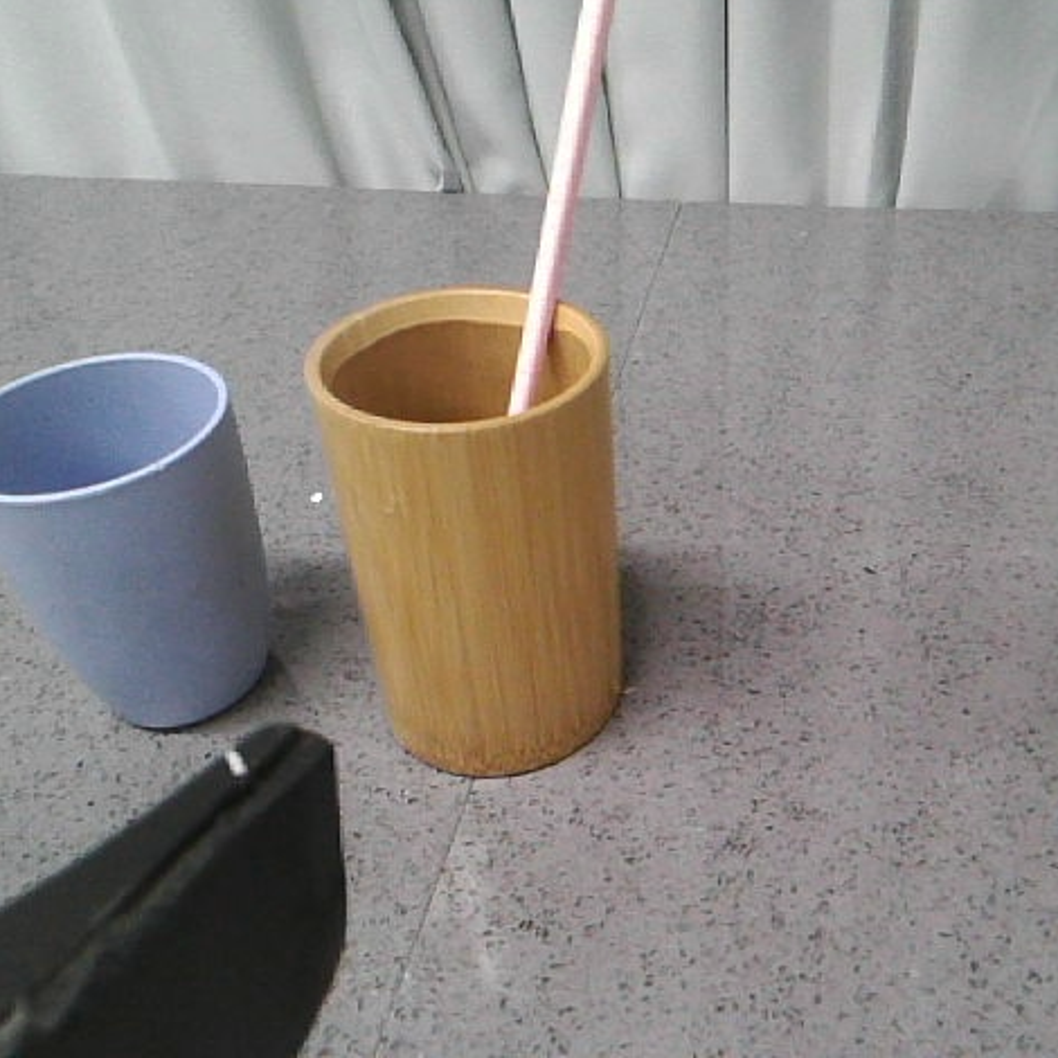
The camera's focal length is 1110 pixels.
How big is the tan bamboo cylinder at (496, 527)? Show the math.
True size ≈ 14.9 cm
Edges: (440, 292), (553, 760)
Size in the image = √((553 - 440)² + (760 - 292)²) = 481 px
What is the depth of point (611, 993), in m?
0.292
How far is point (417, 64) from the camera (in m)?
0.697
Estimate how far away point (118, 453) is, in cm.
36.5
